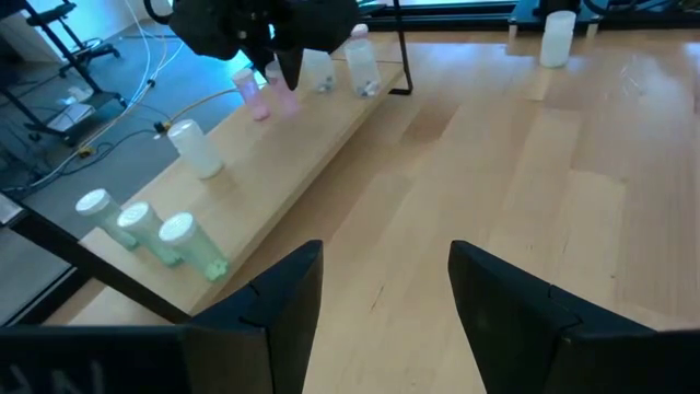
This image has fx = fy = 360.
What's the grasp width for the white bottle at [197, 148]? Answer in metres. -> 0.034m
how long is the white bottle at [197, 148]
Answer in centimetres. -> 6.7cm
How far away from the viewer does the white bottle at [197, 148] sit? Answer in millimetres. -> 382mm
